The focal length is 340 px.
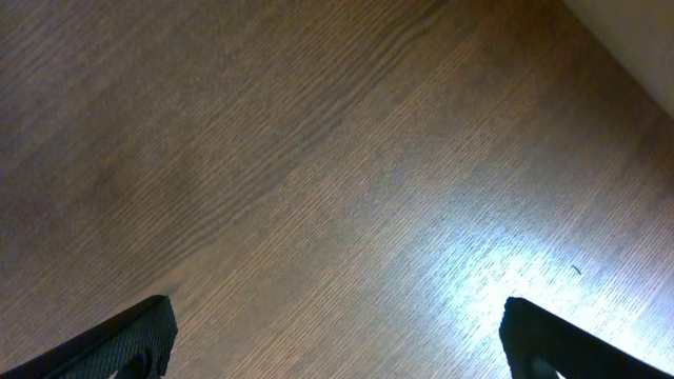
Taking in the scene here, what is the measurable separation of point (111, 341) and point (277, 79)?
0.700 feet

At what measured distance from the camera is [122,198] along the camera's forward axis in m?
0.235

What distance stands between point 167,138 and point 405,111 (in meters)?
0.175

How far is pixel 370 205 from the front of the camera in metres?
0.255

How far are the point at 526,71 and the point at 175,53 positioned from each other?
0.892ft

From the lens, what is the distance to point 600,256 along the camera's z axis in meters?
0.276

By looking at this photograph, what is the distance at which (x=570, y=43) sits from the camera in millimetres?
282

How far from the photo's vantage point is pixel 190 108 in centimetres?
24.3

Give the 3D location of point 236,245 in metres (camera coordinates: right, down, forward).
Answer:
(-0.069, 0.041, 0.243)

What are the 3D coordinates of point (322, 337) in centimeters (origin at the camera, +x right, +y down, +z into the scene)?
(-0.8, 10.8, 24.6)

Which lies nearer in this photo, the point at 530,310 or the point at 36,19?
the point at 530,310

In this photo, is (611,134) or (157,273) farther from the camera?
(611,134)

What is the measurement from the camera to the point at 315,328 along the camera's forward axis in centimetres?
24.6

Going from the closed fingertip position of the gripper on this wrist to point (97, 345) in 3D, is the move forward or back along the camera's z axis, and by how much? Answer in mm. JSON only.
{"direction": "back", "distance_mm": 29}

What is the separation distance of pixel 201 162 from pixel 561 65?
297mm

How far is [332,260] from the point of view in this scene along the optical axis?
250 mm

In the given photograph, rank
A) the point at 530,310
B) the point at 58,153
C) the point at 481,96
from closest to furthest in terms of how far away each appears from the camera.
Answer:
1. the point at 530,310
2. the point at 58,153
3. the point at 481,96

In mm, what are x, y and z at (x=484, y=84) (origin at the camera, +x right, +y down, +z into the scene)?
(120, -82, 271)

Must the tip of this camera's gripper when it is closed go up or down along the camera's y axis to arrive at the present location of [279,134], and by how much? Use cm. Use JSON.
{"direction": "up", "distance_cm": 7.4}

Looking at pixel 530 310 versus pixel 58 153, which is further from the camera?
pixel 58 153

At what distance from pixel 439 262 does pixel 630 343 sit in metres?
0.176

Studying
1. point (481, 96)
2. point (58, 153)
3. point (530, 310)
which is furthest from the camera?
point (481, 96)

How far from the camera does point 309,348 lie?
0.245 metres

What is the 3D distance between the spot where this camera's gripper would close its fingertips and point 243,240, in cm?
16.2

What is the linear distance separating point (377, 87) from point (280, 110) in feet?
0.247

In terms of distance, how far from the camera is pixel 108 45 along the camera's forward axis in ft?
0.782

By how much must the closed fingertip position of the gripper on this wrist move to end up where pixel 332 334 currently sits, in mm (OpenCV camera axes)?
(-1, 71, 153)
